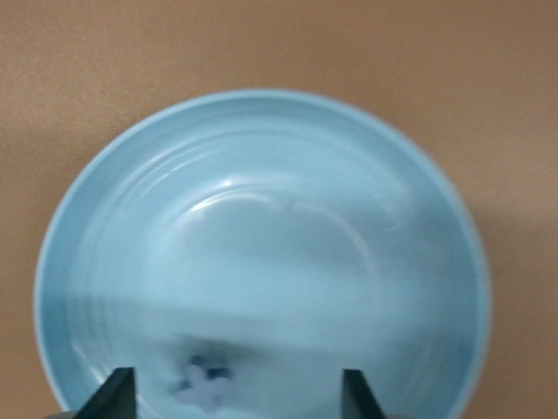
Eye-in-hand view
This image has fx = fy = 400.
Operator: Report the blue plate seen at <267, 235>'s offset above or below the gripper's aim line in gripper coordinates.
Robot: The gripper should go 6.4 centimeters up.
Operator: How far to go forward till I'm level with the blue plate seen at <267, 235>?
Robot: Looks like 3.2 centimeters.
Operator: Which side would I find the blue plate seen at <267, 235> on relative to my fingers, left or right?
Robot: I'm going with right.
